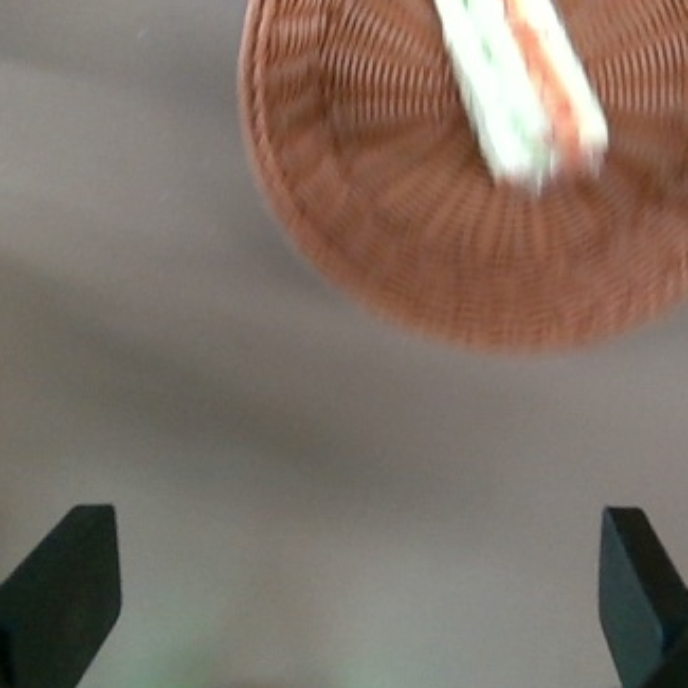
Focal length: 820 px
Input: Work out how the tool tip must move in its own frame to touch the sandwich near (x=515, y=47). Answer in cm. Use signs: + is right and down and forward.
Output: (5.5, -11.1, 24.5)
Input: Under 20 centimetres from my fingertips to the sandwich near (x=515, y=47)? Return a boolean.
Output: false
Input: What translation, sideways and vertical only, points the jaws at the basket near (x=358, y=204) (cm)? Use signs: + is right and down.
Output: (-2.7, -2.7)
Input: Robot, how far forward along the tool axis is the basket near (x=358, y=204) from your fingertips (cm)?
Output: 33.8
